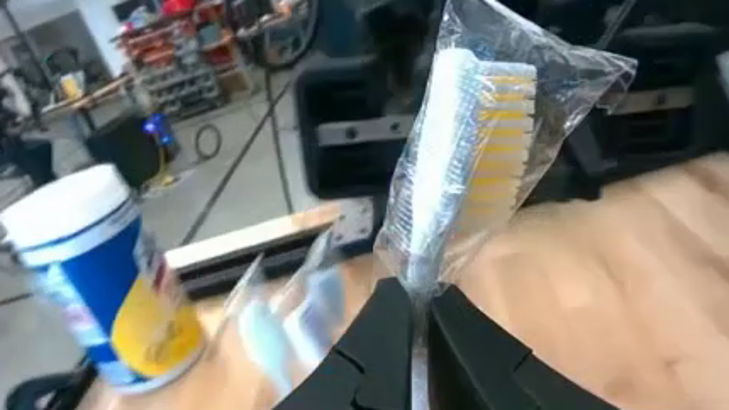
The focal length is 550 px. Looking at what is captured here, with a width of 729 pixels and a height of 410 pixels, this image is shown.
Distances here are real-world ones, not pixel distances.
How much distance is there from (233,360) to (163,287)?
0.107 meters

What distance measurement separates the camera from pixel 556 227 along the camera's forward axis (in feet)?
2.067

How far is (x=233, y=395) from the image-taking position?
1.743 ft

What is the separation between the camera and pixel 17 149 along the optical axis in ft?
13.129

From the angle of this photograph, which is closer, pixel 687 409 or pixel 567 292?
pixel 687 409

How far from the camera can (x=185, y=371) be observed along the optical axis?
1.936 feet

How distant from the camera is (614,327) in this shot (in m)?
0.461

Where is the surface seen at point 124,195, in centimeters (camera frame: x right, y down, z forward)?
(-23.8, -0.9, 54.4)

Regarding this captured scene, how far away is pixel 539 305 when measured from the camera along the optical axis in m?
0.515

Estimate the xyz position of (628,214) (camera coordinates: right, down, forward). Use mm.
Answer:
(293, 10, 610)

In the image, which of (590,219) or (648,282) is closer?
(648,282)

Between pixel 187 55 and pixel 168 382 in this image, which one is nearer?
pixel 168 382

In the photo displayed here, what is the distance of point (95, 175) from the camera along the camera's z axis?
541 millimetres

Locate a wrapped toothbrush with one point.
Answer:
[470,138]

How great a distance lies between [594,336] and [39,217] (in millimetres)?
497

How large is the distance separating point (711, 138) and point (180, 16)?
16.892ft

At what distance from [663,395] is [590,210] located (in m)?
0.292

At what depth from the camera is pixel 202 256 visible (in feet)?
2.713
